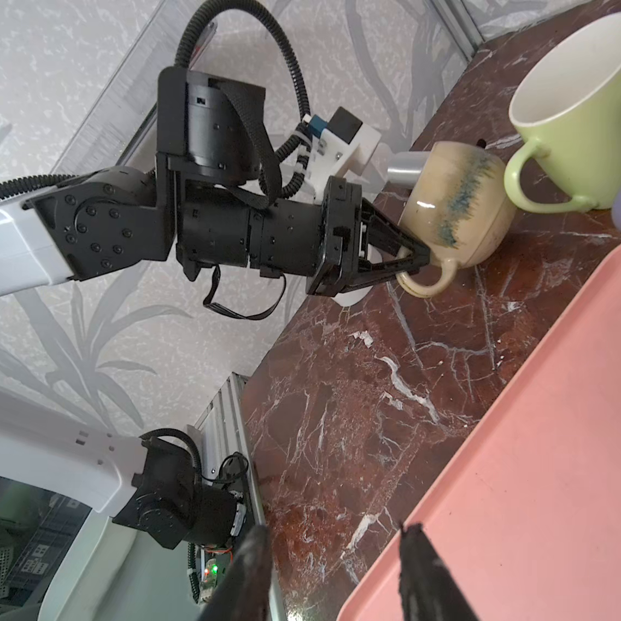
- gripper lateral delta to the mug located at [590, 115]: Right by 17 centimeters
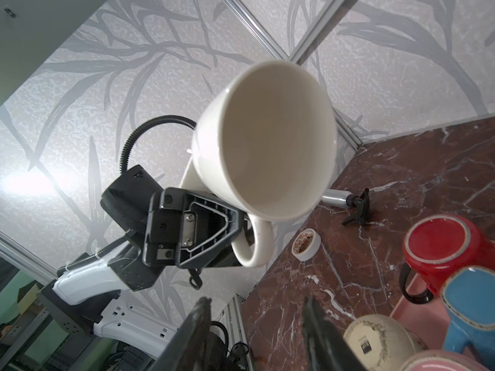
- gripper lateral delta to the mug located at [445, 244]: Right by 24 centimeters
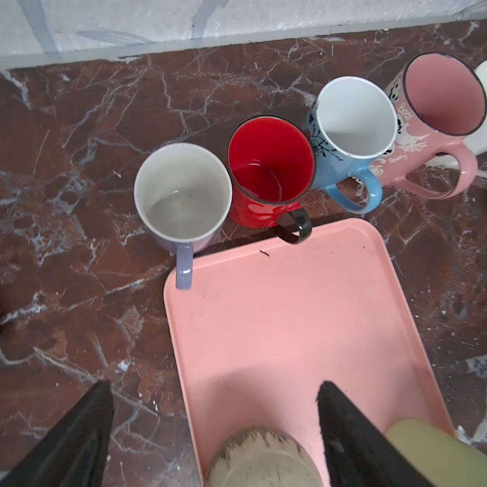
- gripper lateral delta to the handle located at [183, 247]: Left by 3 centimeters
